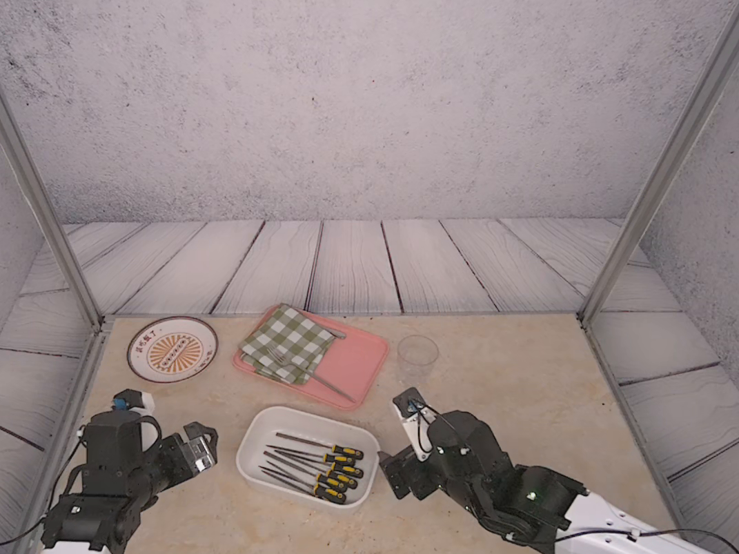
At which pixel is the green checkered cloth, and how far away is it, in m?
(288, 345), 1.157 m
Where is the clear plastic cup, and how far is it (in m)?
(415, 353), 1.118 m
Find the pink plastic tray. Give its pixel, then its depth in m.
(348, 369), 1.136 m
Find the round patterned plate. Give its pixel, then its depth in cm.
(165, 349), 117.4 cm
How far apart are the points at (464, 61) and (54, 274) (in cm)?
90.4
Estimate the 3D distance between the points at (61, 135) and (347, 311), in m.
0.69
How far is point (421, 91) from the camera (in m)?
0.89
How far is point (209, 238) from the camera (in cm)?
110.9
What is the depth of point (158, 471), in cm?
67.3
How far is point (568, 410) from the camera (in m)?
1.06
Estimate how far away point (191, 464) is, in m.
0.70
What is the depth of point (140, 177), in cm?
100.7
